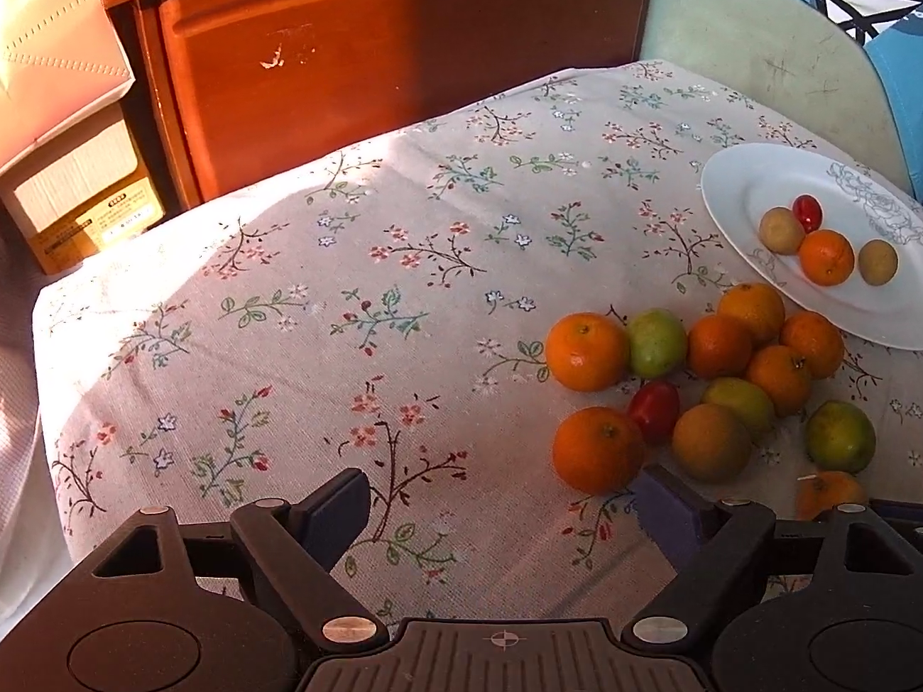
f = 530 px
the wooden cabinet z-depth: 310 mm
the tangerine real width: 32 mm
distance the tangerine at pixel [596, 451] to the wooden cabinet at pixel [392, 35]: 303 mm
